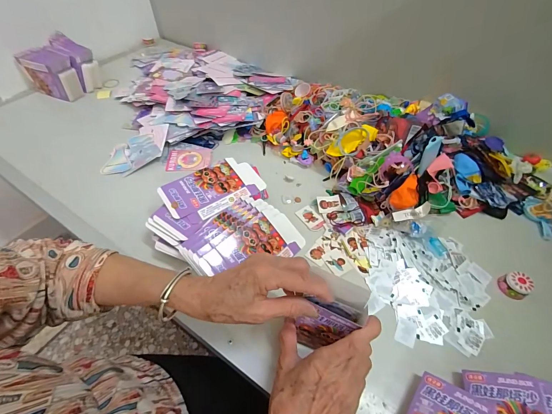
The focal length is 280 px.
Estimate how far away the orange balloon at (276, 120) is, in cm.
59.3
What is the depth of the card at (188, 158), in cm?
56.1
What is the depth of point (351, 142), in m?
0.476
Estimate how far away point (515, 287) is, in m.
0.373
